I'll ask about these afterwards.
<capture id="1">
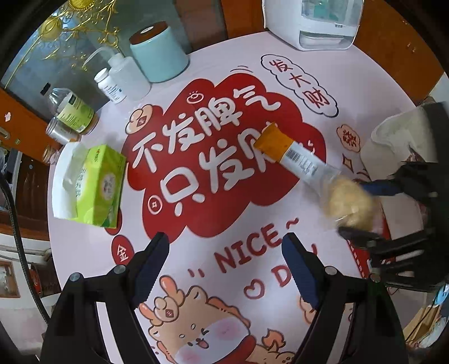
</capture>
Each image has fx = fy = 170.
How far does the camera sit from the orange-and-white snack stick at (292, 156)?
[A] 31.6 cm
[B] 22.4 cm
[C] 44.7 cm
[B] 22.4 cm
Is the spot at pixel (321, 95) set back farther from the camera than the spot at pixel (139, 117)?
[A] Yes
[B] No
[B] No
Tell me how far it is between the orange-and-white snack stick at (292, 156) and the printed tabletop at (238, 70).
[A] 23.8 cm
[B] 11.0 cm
[A] 23.8 cm
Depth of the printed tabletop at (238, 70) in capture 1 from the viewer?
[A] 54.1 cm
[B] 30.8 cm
[B] 30.8 cm
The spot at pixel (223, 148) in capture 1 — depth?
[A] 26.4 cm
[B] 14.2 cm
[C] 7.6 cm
[A] 26.4 cm
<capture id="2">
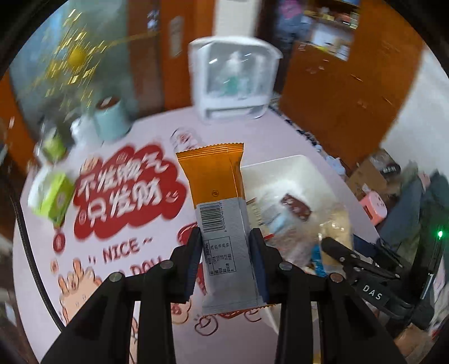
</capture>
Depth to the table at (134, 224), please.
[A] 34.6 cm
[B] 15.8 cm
[A] 34.6 cm
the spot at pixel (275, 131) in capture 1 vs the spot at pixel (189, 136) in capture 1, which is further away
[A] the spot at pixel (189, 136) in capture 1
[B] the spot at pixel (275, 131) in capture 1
[A] the spot at pixel (189, 136) in capture 1
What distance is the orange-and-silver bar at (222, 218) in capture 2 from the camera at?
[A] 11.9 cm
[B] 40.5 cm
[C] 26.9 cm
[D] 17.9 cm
[A] 11.9 cm
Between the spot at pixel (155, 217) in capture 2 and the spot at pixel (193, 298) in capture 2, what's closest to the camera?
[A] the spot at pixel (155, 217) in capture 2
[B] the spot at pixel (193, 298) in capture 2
[B] the spot at pixel (193, 298) in capture 2
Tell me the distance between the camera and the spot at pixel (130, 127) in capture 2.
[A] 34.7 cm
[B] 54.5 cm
[B] 54.5 cm
